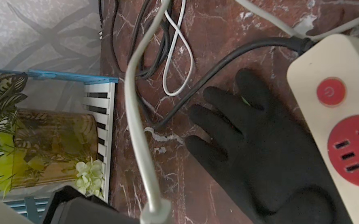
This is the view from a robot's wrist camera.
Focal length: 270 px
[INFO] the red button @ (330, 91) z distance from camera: 17.6 cm
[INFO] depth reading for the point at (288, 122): 22.3 cm
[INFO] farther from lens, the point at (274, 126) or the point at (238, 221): the point at (238, 221)
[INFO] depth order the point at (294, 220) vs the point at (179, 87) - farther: the point at (179, 87)
